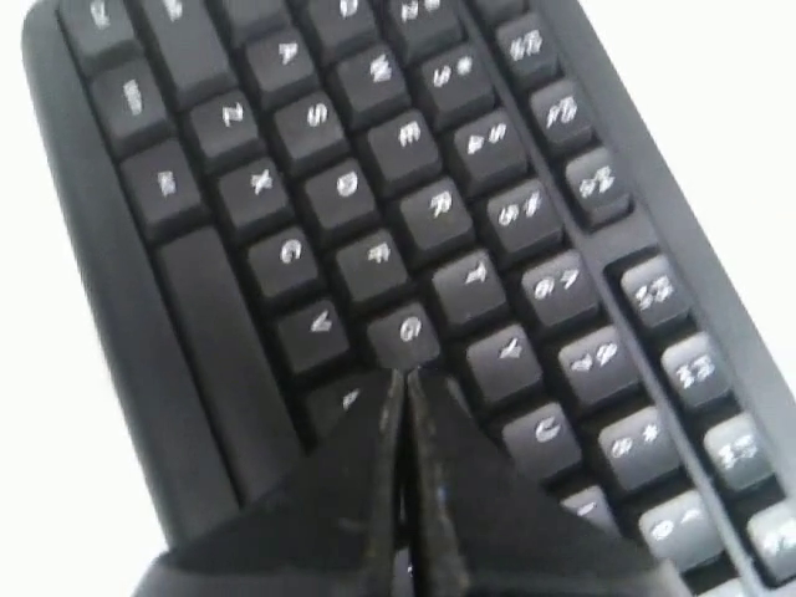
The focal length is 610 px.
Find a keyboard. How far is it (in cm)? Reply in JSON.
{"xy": [311, 187], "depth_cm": 14.9}
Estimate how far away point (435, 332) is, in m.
0.144
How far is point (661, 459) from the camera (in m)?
0.135
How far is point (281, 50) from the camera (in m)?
0.155
